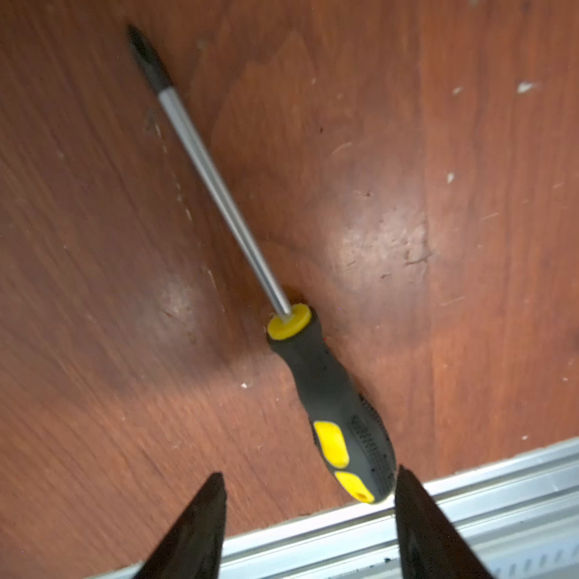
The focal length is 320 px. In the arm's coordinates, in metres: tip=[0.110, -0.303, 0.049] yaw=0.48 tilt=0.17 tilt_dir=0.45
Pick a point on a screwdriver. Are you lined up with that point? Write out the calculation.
Screwdriver: pixel (347, 427)
Spot straight below the gripper: (306, 422)
Error right in the picture: about 0.013 m
Error up in the picture: about 0.000 m
Picture right, in the arm's axes = (cos(yaw), sin(yaw)) = (cos(0.48), sin(0.48)) = (0.887, 0.462)
Picture up, in the arm's axes = (-sin(yaw), cos(yaw)) = (-0.462, 0.887)
Move = error right * picture right + error up * picture up = 0.013 * (0.887, 0.462) + 0.000 * (-0.462, 0.887) = (0.012, 0.006) m
New position = tip + move = (0.110, -0.303) + (0.012, 0.006) = (0.122, -0.297) m
Length of the move = sqrt(0.012^2 + 0.006^2) = 0.013 m
Lined up (within 0.02 m)? 0.013 < 0.02, so yes
